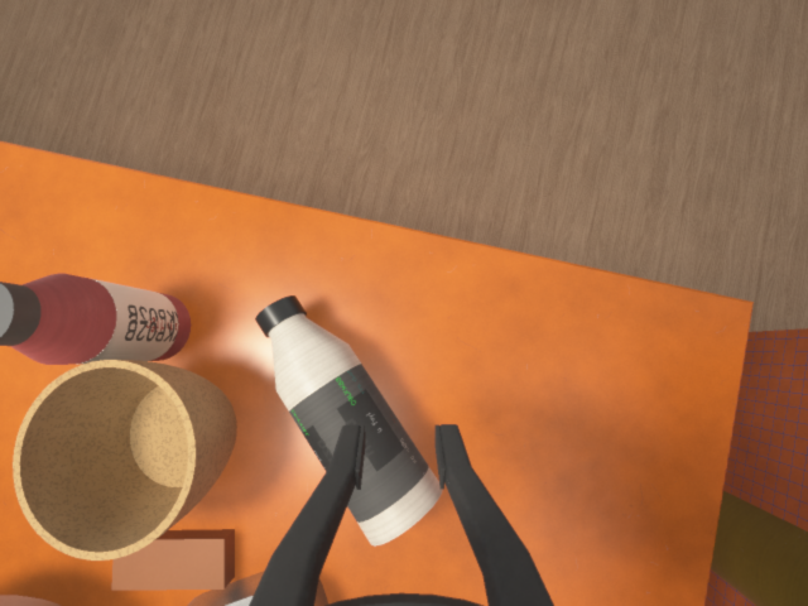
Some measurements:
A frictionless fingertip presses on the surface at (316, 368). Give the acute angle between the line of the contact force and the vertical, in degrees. 17°.
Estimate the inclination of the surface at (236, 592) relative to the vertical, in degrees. 0°.
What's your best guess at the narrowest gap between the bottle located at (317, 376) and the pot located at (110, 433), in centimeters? 3.6 cm.
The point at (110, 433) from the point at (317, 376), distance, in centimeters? 15.8 cm.
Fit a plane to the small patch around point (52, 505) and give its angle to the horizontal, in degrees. 87°.
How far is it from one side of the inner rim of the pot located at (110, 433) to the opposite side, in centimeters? 9.5 cm.
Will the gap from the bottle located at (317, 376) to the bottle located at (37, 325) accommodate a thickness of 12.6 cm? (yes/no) No.
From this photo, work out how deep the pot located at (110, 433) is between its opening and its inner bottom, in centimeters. 6.6 cm.
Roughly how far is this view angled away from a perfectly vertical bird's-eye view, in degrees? 8°.
